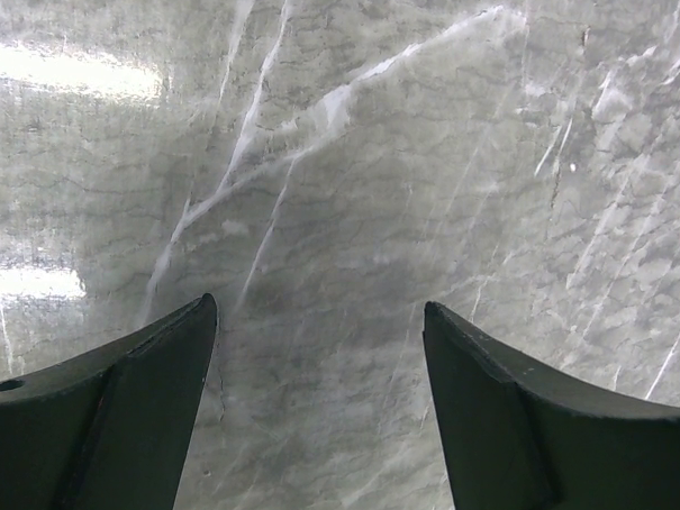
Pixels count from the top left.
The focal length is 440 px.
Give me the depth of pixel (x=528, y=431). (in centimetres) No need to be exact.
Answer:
I'd estimate 7 centimetres.
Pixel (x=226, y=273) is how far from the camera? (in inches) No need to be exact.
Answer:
Roughly 6 inches from the viewpoint.
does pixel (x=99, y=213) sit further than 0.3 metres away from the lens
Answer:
No
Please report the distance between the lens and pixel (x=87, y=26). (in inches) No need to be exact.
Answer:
Maybe 5 inches.
